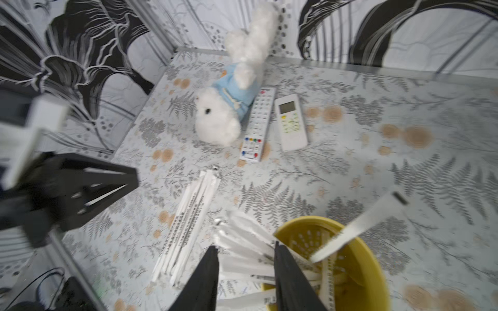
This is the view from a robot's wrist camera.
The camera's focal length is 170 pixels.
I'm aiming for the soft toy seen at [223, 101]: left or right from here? left
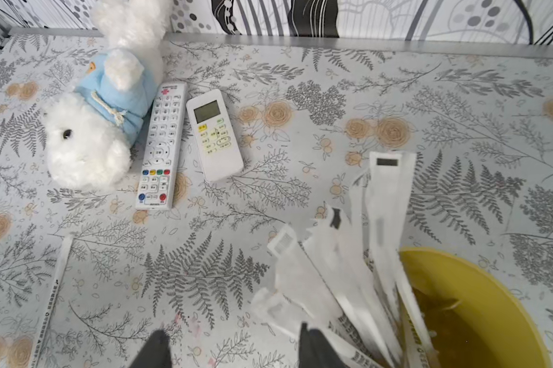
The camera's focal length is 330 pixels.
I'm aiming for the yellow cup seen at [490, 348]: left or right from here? right
